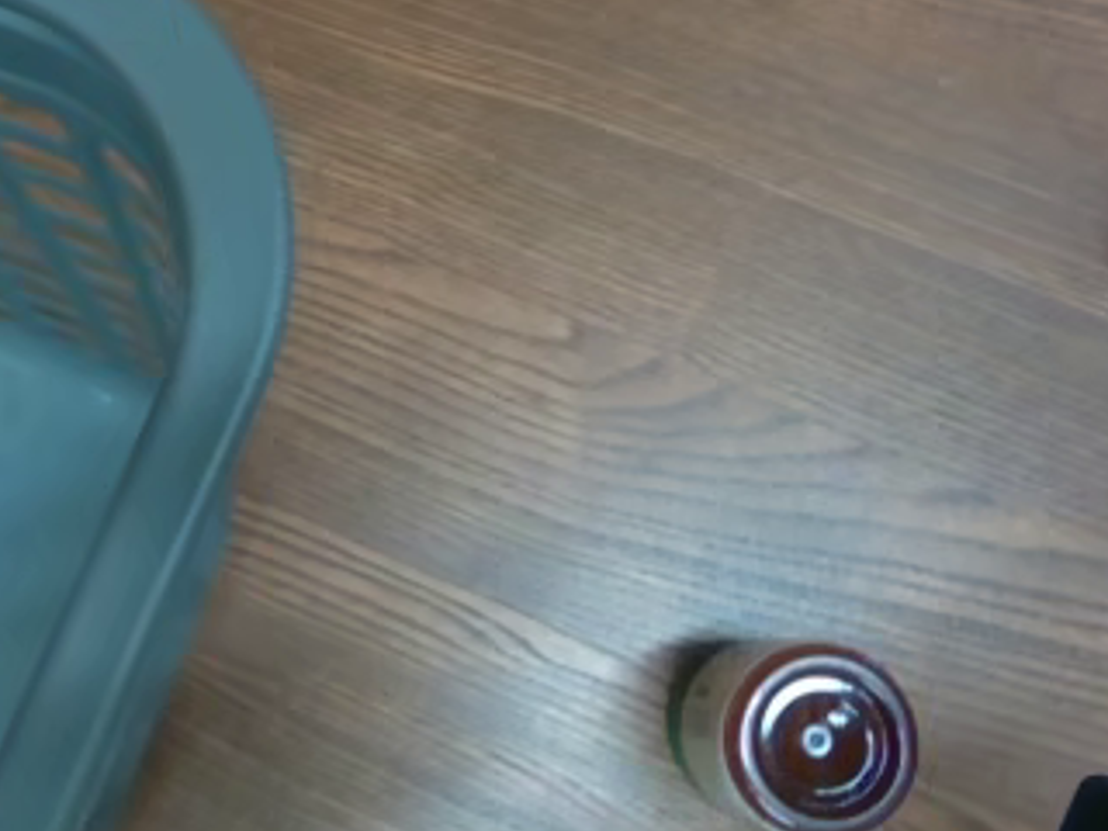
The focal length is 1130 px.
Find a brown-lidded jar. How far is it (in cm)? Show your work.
Location: (787, 711)
Edges: (690, 679), (910, 789)
Size in pixels = sqrt((910 - 690)^2 + (789 - 679)^2) = 246 px
Real size: about 7.9 cm
Depth = focal length * real size / size in pixels = 1130 * 7.9 / 246 = 36.3 cm
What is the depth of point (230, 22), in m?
0.51
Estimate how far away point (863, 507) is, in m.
0.46
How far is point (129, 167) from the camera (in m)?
0.25
